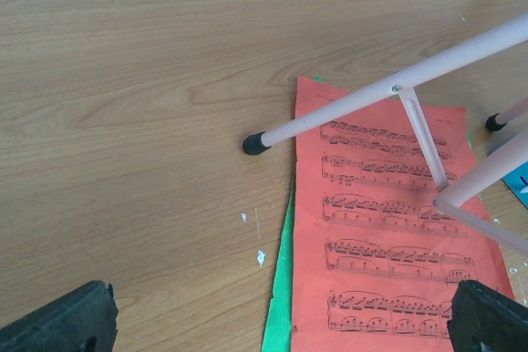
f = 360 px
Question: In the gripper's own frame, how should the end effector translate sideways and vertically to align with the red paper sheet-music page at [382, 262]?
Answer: right by 9.1 centimetres / down by 13.4 centimetres

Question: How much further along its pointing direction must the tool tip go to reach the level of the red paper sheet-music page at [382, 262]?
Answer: ~18.5 centimetres

